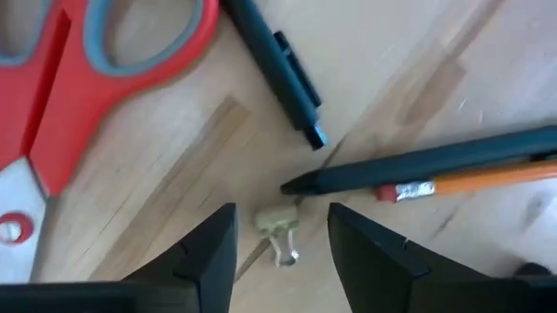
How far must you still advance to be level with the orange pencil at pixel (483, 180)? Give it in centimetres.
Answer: 0.9 centimetres
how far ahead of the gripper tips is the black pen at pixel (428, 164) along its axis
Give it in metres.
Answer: 0.008 metres
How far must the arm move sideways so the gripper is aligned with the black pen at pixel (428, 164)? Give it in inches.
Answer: 2.0 inches to the right
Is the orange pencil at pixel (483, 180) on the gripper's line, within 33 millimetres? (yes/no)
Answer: No
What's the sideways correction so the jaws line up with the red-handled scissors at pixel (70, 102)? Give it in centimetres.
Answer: 7.1 centimetres to the left
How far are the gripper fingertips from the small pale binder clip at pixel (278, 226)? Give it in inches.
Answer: 0.3 inches
